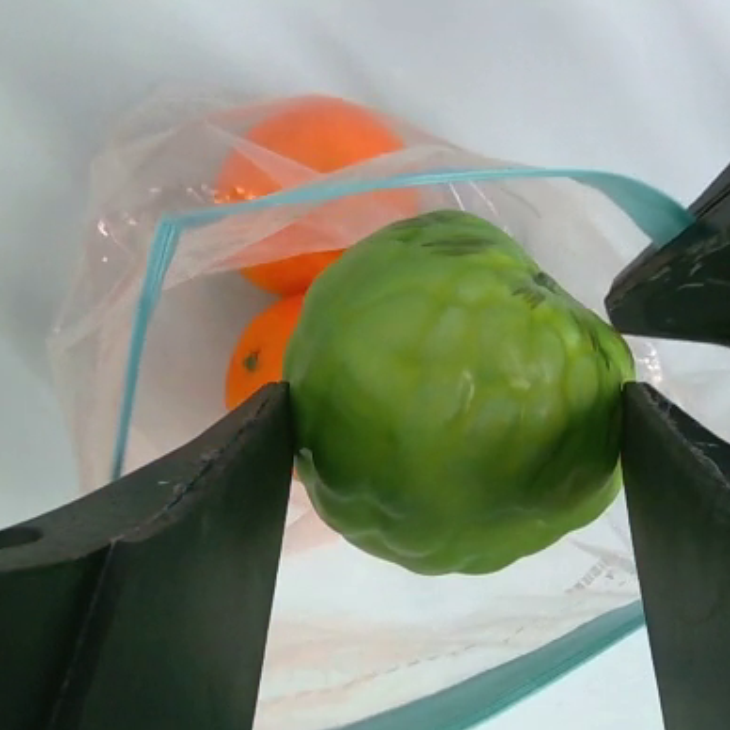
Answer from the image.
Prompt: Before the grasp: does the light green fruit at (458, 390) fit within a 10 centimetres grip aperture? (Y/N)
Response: Y

